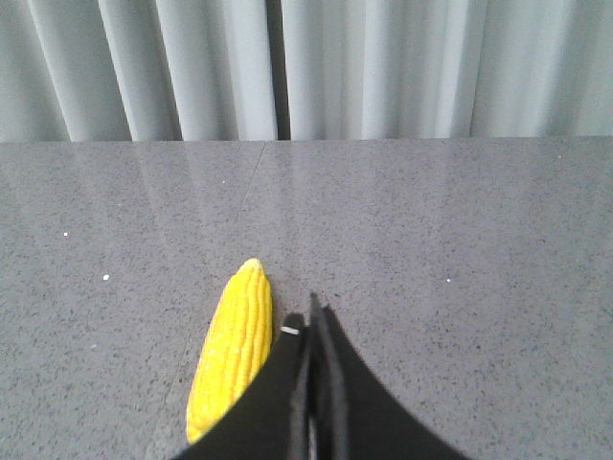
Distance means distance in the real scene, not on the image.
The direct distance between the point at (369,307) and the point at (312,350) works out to 34 cm.
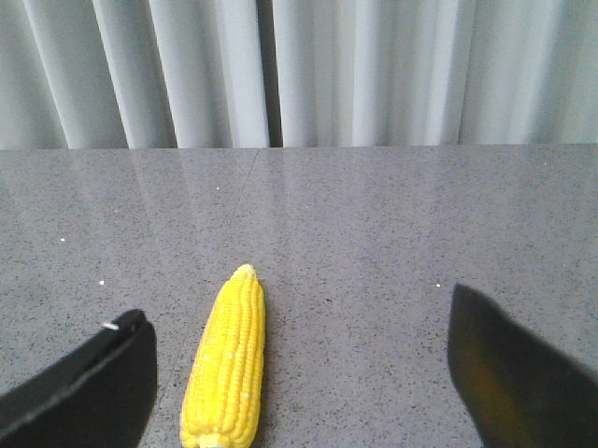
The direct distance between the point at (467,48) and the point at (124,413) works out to 69 cm.
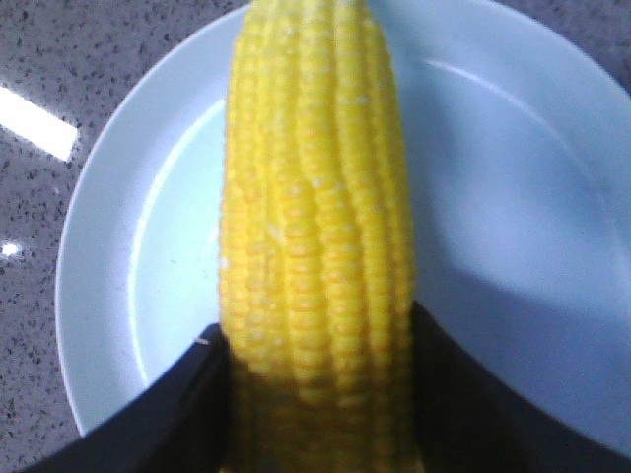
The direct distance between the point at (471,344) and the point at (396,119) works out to 7 cm.
